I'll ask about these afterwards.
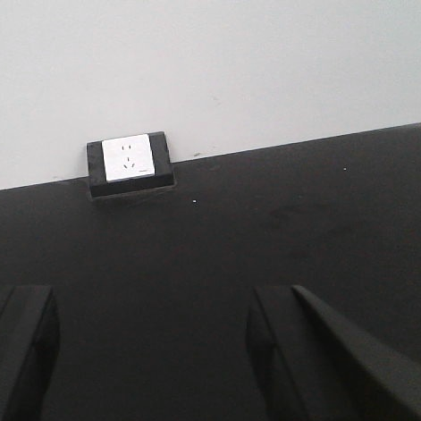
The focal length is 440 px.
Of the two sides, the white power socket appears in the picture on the left.
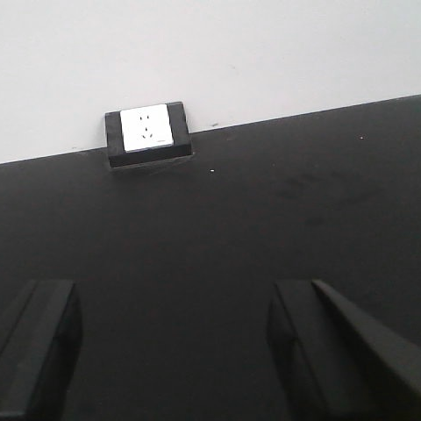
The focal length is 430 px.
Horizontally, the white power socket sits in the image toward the left.
